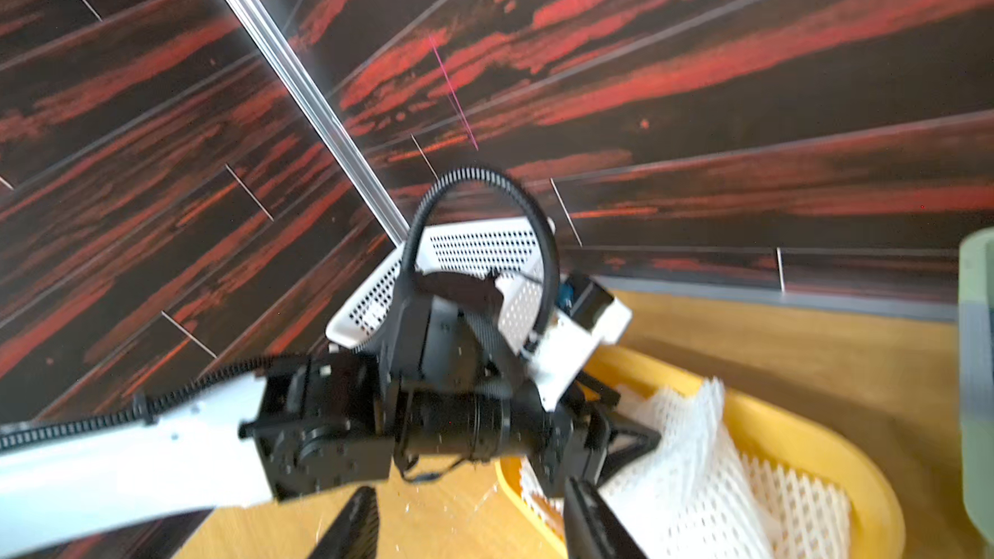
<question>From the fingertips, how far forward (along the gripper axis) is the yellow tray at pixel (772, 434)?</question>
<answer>~13.1 cm.</answer>
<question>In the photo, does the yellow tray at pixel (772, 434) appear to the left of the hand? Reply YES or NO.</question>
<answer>NO.</answer>
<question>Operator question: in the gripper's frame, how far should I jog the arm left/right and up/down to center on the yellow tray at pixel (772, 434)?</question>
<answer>Right 21.3 cm, then down 11.4 cm.</answer>
